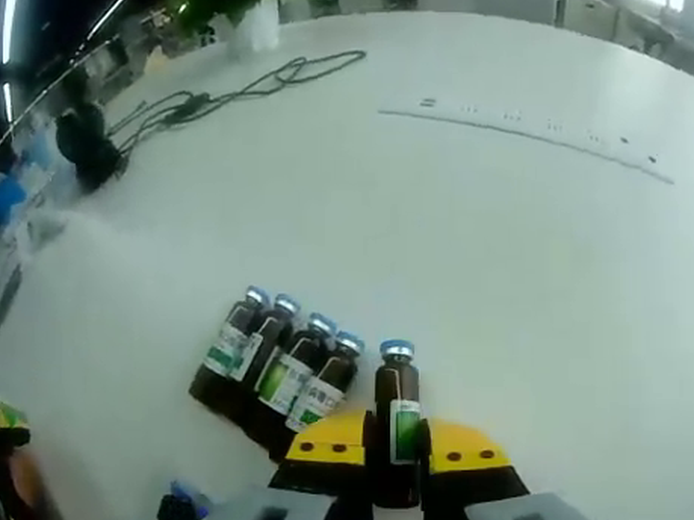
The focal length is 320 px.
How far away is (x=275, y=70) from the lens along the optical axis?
43.3 cm

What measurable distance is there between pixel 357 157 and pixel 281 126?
0.118 metres

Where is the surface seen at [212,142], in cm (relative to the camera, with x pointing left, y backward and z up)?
(16.2, -33.4, 13.4)

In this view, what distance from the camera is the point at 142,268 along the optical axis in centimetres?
23.4

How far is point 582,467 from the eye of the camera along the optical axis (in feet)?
0.293

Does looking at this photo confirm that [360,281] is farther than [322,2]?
No

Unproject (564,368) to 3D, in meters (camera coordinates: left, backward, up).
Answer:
(-0.101, -0.120, -0.053)

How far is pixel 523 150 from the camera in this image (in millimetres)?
216

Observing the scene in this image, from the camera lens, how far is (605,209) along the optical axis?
6.52 inches

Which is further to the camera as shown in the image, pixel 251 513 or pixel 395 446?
pixel 395 446

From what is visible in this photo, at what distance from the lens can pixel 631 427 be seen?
9.0 centimetres

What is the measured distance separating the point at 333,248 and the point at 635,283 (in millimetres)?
188

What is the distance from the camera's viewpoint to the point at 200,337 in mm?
180

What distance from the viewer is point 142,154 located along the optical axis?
39.2 cm

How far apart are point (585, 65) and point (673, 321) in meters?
0.440

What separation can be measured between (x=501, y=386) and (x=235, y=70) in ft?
2.185

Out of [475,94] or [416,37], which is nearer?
[475,94]
